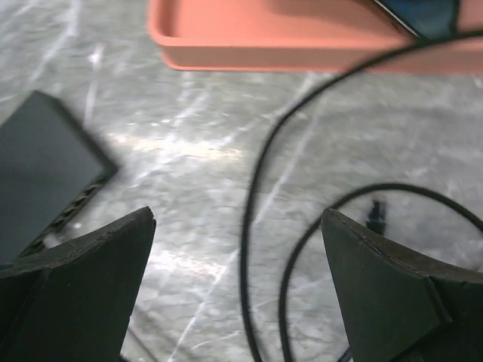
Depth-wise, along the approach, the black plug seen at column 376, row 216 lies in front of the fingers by 0.051 m.
